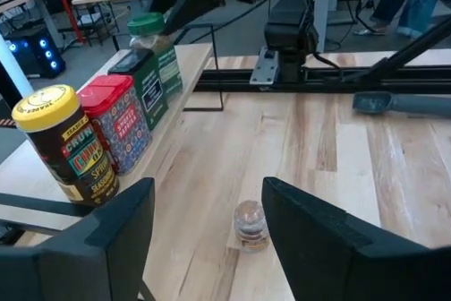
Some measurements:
Q: What is the two-direction offset between the gripper axis and the green-lidded jar at x=145, y=26?
A: left by 5.8 centimeters; up by 6.7 centimeters
Q: Depth of the green-lidded jar at x=145, y=26 from the viewer?
A: about 33.3 centimeters
